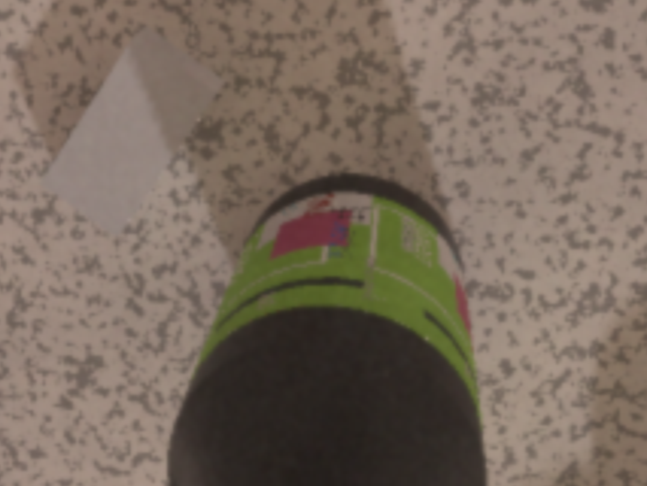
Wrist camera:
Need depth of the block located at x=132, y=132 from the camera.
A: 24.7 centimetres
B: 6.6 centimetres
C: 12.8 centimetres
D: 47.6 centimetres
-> A: 24.7 centimetres
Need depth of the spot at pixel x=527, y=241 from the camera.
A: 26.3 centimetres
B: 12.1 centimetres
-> A: 26.3 centimetres
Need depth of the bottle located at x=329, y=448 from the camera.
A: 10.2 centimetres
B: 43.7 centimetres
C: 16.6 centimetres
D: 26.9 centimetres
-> C: 16.6 centimetres
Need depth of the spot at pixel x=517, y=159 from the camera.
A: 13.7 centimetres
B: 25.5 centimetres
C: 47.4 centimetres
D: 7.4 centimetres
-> B: 25.5 centimetres
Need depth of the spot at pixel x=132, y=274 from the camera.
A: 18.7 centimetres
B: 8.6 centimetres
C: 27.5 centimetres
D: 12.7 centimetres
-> C: 27.5 centimetres
